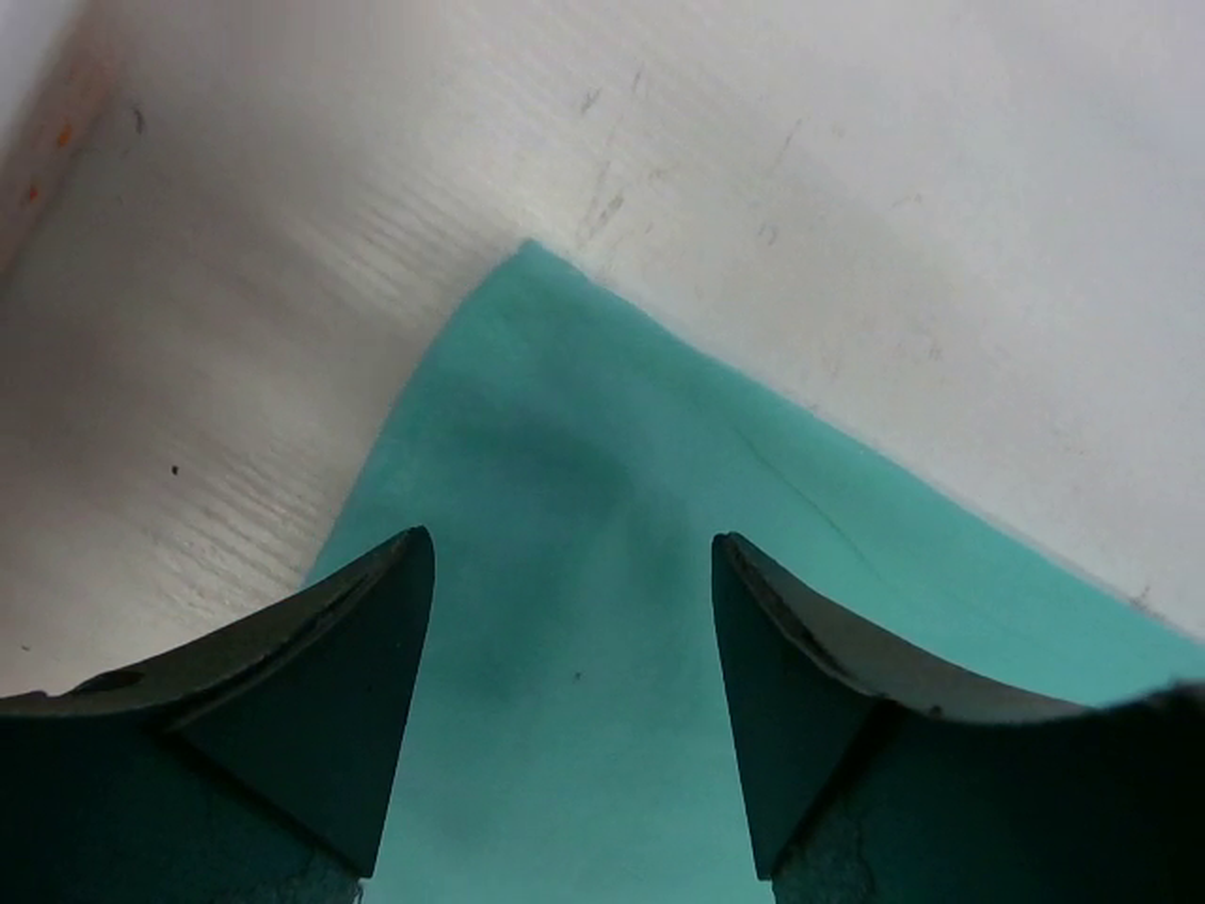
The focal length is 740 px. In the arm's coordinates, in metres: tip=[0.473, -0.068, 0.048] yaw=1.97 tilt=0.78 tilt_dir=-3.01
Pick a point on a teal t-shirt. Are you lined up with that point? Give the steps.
Teal t-shirt: at (565, 452)
Going straight down, the gripper lands at: (550, 517)
Gap right in the image ~ 0.003 m
Gap up in the image ~ 0.015 m
Image right, in the arm's axes = (cos(yaw), sin(yaw)) = (cos(1.97), sin(1.97)) = (-0.389, 0.921)
Image up, in the arm's axes = (-sin(yaw), cos(yaw)) = (-0.921, -0.389)
Move = gap right * image right + gap up * image up = 0.003 * (-0.389, 0.921) + 0.015 * (-0.921, -0.389) = (-0.015, -0.003) m
Goal = tip + move = (0.473, -0.068) + (-0.015, -0.003) = (0.458, -0.071) m
Distance to move = sqrt((-0.015)**2 + (-0.003)**2) = 0.015 m
Lined up (within 0.02 m)? 0.015 < 0.02, so yes
